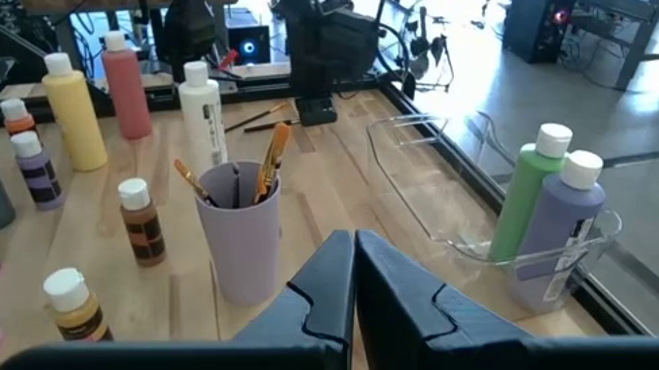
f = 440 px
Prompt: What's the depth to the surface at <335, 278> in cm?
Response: 7.7

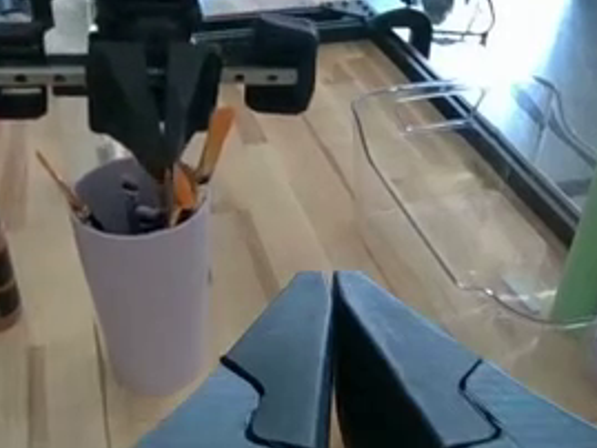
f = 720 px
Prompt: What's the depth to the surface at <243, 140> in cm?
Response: 67.6

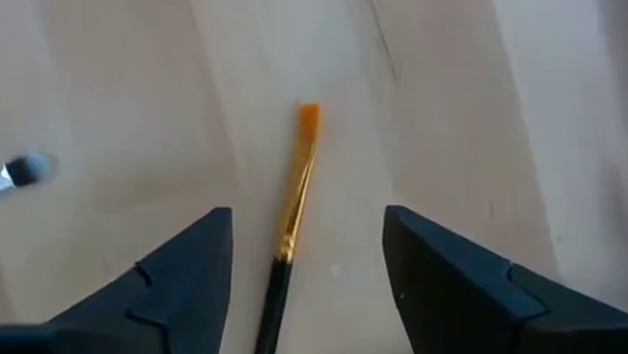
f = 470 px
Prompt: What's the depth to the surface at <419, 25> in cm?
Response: 14.4

